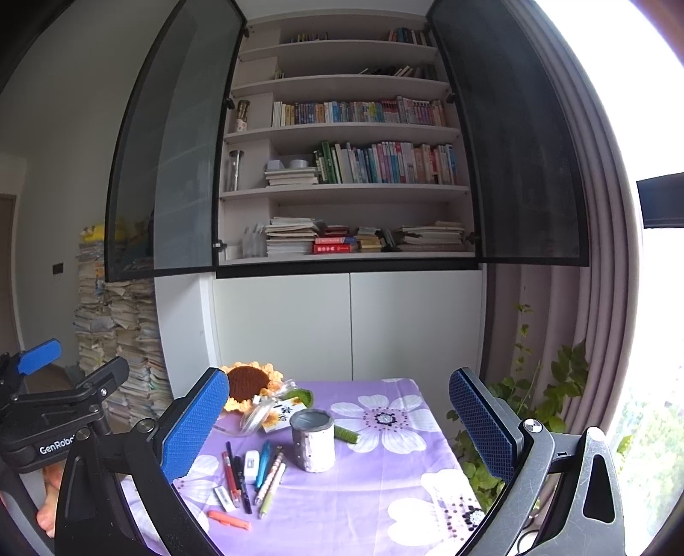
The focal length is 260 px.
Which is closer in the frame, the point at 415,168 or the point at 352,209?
the point at 415,168

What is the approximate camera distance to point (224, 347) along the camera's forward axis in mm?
950

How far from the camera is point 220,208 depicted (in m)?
0.929

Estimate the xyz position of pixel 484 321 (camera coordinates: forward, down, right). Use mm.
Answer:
(941, 117, 578)

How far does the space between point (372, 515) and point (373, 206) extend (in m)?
1.183

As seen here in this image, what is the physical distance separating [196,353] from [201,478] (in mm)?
653

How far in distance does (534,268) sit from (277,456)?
34.55 inches

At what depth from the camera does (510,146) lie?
64.3 cm

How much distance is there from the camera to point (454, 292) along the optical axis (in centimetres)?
92.8

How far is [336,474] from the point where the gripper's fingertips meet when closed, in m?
0.360

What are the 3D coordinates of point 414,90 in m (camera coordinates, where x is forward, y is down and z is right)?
(0.930, -0.946, 0.347)

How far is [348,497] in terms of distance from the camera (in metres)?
0.313

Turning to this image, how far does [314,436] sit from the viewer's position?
0.365 m

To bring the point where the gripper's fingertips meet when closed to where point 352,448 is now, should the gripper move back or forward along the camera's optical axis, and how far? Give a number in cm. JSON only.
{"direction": "forward", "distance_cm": 31.1}

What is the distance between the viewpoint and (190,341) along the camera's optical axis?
2.890 feet

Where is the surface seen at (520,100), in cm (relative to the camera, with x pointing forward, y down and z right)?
(51.9, -61.0, 57.4)

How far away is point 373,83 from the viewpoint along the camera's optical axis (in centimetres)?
90.9

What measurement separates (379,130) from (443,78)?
1.649ft

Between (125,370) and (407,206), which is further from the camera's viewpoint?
(407,206)

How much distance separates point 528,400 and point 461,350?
38.2cm

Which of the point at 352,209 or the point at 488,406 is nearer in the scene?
the point at 488,406

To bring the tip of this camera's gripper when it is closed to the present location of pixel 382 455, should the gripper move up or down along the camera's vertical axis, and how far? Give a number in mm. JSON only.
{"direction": "down", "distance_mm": 262}

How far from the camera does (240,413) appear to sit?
555mm

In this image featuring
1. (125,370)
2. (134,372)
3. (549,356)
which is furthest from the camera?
(134,372)

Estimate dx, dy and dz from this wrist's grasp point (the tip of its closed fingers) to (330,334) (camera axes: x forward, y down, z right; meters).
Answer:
(0.813, 0.113, -0.035)

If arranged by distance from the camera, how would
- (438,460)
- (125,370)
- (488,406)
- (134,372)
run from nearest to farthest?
(488,406)
(125,370)
(438,460)
(134,372)

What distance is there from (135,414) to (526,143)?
6.883 ft
